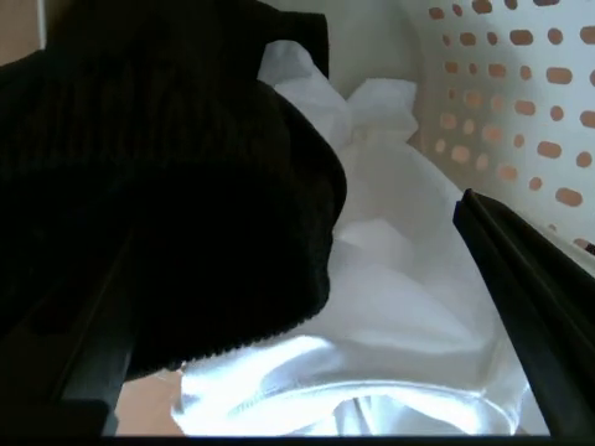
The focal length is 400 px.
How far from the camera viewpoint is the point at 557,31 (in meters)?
0.329

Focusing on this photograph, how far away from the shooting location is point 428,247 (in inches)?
12.07

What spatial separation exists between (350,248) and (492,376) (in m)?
0.113

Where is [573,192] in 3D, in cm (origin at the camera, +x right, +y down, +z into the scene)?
(24.4, -2.7, 36.4)

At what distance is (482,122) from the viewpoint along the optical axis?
441mm

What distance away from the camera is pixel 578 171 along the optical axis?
361 mm

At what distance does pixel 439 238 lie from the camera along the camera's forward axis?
31.4 cm

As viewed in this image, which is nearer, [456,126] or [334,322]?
[334,322]

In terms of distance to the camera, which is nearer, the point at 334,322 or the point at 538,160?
the point at 334,322

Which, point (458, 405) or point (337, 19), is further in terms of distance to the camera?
point (337, 19)

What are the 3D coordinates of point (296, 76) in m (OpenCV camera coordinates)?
(-0.001, -0.160, 0.440)

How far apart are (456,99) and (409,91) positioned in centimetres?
6.6

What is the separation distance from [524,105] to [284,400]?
14.01 inches

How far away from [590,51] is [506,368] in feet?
0.828

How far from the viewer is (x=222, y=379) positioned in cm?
21.5

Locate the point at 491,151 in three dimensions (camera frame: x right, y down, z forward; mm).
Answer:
(205, -75, 434)

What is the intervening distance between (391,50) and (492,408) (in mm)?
409

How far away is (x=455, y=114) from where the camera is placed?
46.8 centimetres

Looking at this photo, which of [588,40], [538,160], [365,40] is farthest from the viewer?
[365,40]

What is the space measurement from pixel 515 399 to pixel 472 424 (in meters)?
0.032

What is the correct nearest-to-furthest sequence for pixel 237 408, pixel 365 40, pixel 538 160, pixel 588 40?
1. pixel 237 408
2. pixel 588 40
3. pixel 538 160
4. pixel 365 40

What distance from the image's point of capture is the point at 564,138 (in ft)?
1.202

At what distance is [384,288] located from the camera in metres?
0.260
